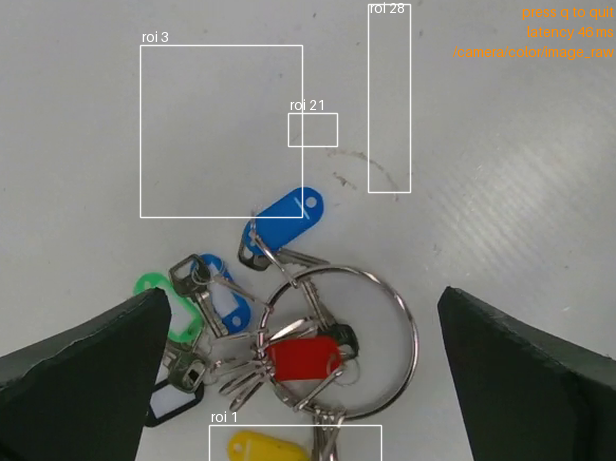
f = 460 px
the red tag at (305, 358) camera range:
240 millimeters
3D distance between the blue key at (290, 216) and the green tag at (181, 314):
85 millimeters
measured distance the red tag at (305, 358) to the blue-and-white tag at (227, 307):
53 millimeters
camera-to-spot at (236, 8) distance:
267 millimeters
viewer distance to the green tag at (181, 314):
264 millimeters
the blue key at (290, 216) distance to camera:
250 millimeters
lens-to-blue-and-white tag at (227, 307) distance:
257 millimeters
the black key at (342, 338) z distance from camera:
238 millimeters
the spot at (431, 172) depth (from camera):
235 millimeters
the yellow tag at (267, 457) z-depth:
244 millimeters
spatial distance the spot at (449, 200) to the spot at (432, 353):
78 millimeters
